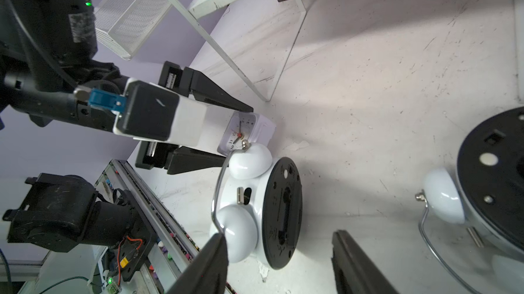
<question>By how much should the gripper move forward to bring its tips level with the white clock seen at (x=251, y=125) (centimetres)? Tell me briefly.</question>
<answer>Roughly 15.9 cm.</answer>
<question>gripper to the white clock seen at (x=251, y=125): go left or go right? Tell me briefly.</question>
<answer>Left for the white clock seen at (x=251, y=125).</answer>
